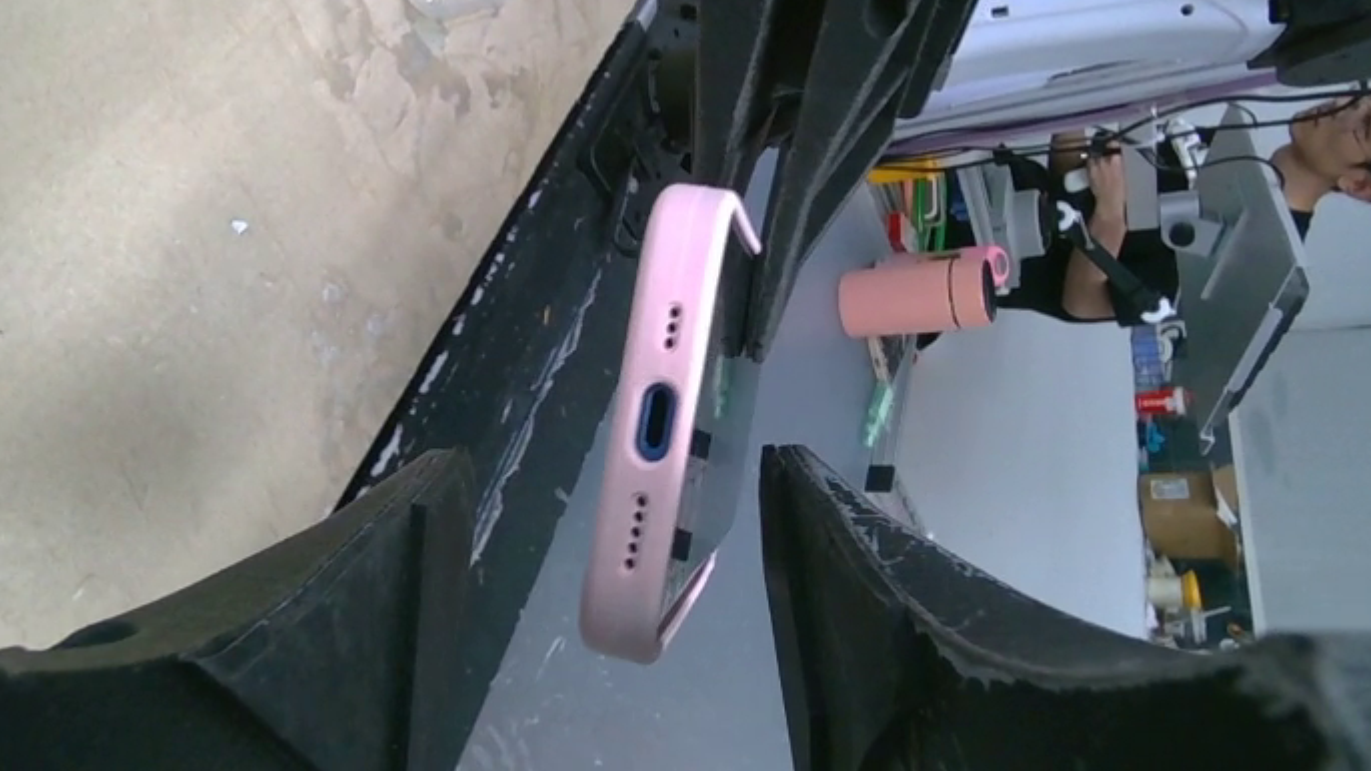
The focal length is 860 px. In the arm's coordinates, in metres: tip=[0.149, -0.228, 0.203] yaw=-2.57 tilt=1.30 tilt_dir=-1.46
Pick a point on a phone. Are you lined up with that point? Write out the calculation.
Phone: at (685, 385)
Spot straight below the gripper: (65, 477)
Offset right in the image ≈ -0.020 m (measured in the arm's xy plane; from this camera angle, the point appears right of the landing spot)
Offset up in the image ≈ 0.009 m
Image right, in the arm's axes = (cos(yaw), sin(yaw)) = (cos(-2.57), sin(-2.57)) = (-0.841, -0.541)
Image up, in the arm's axes = (-sin(yaw), cos(yaw)) = (0.541, -0.841)
Move = offset right × image right + offset up × image up = -0.020 × (-0.841, -0.541) + 0.009 × (0.541, -0.841) = (0.022, 0.003) m
Target = tip + move = (0.149, -0.228) + (0.022, 0.003) = (0.171, -0.225) m
Distance to move = √(0.022² + 0.003²) = 0.022 m
Lined up (within 0.02 m)? 0.022 ≥ 0.02, so no
